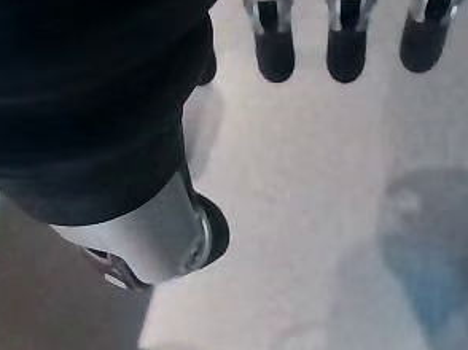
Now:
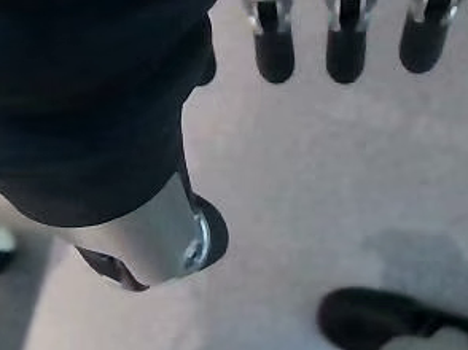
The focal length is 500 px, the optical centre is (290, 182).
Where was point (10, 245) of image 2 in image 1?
hidden
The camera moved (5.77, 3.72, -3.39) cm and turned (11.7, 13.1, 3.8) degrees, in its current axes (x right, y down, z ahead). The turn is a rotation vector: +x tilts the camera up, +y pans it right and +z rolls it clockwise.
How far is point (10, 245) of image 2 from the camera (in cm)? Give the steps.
Same point in image 1: hidden, so can't triangulate
Estimated depth ≈ 60.8 cm
